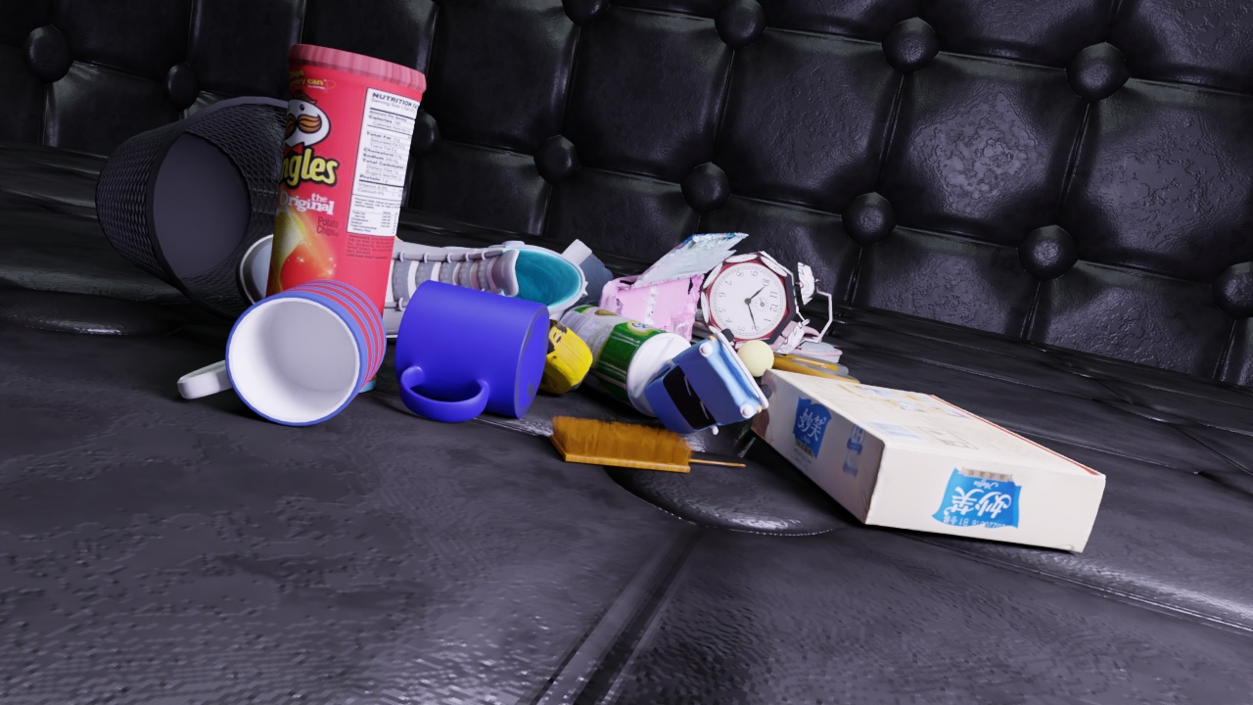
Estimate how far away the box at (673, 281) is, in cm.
89.5
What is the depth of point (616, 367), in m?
0.702
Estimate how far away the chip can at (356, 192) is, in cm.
59.9
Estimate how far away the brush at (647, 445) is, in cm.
57.6
